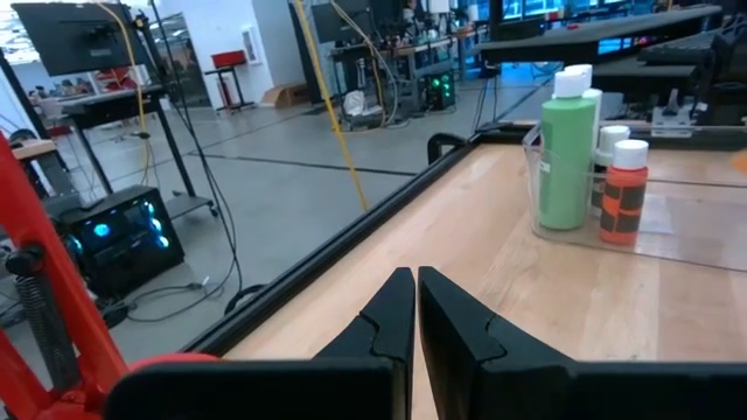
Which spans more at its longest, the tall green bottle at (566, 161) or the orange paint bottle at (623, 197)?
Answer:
tall green bottle
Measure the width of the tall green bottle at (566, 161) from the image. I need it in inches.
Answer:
2.0
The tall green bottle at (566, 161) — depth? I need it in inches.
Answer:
15.3
